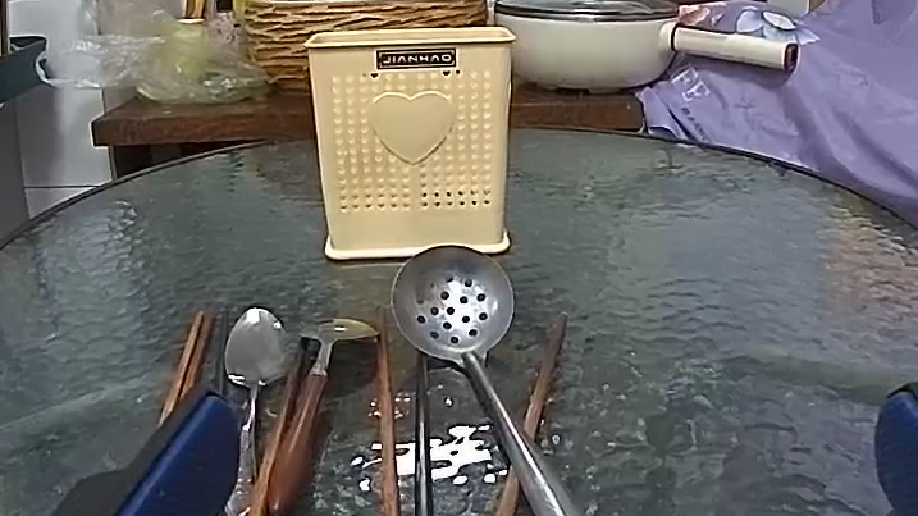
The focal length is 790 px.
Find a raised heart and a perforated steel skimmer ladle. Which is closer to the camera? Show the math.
Raised heart: pixel (411, 144), depth ≈ 54.8 cm
Perforated steel skimmer ladle: pixel (453, 304), depth ≈ 43.6 cm
Depths: 43.6 < 54.8
Closer to the camera: perforated steel skimmer ladle
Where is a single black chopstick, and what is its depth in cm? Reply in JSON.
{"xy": [424, 485], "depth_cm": 31.5}
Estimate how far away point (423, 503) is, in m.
0.302
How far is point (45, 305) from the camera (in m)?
0.458
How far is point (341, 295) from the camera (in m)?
0.505
